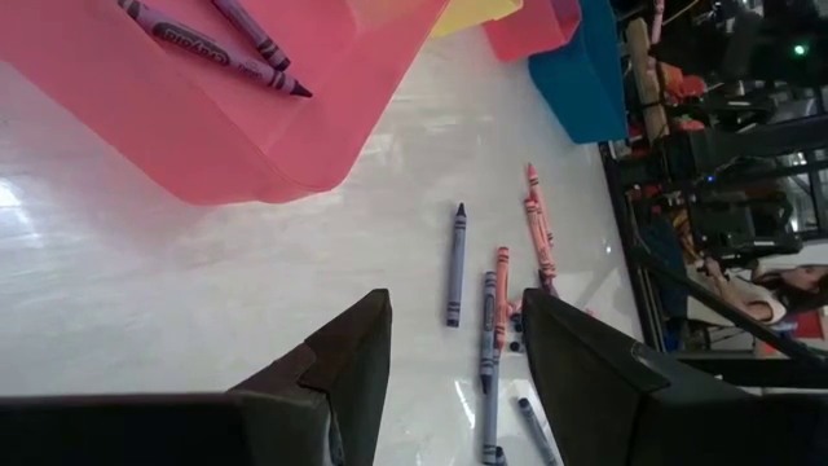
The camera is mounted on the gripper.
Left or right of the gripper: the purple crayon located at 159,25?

Left

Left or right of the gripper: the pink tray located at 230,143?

Left

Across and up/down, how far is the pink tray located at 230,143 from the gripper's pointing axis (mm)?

61 millimetres to the left, 41 millimetres up

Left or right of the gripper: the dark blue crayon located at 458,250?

Right

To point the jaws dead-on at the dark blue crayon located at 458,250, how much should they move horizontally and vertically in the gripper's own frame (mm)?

19 millimetres to the right, 58 millimetres down

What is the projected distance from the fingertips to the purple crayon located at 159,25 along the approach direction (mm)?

Roughly 72 millimetres

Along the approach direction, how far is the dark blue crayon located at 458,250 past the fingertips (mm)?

Roughly 188 millimetres

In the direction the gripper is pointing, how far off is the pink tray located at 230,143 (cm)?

Roughly 2 centimetres

